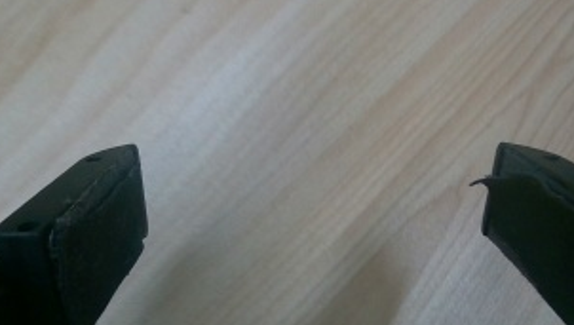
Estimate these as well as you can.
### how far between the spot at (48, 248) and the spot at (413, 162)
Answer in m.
approximately 0.108 m

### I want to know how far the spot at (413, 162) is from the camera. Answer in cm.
approximately 13.6 cm

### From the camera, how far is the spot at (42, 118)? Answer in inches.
approximately 5.0 in

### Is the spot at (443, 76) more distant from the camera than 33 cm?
no

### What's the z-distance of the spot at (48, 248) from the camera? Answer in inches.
approximately 2.5 in

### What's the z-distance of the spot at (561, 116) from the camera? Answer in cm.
approximately 15.1 cm

